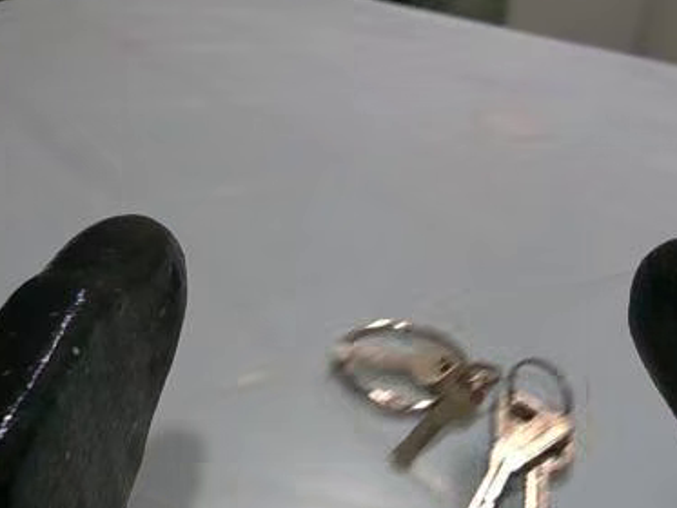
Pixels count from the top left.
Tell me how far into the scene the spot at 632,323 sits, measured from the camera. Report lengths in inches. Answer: 4.1
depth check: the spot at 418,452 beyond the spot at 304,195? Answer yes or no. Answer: No
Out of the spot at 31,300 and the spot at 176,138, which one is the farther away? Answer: spot at 176,138
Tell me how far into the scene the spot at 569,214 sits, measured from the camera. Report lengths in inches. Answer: 14.4
